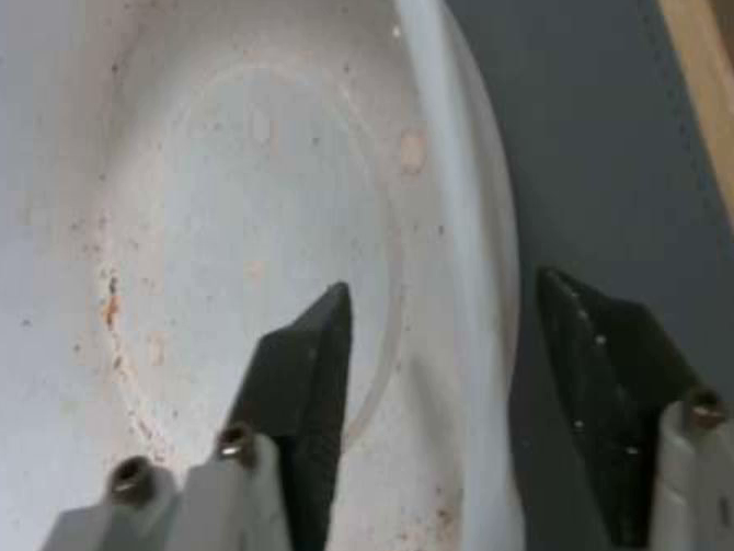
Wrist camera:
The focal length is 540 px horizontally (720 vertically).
Prompt: Under 5 in from the camera, the point at x=171, y=23? Return a boolean.
Response: False

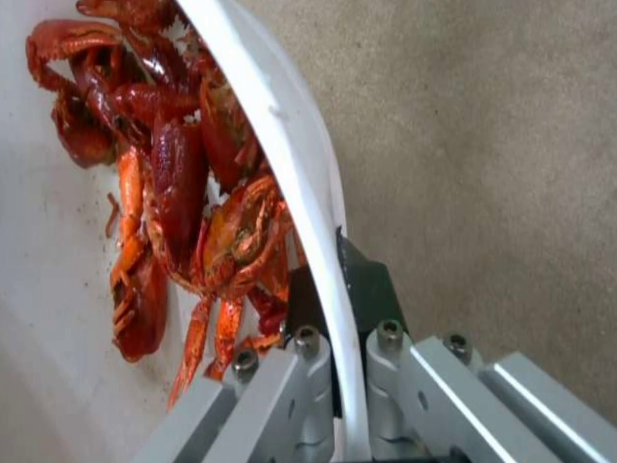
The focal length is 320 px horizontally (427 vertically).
Prompt: Under 10 in from the camera, the point at x=517, y=329? Return a boolean.
Response: False

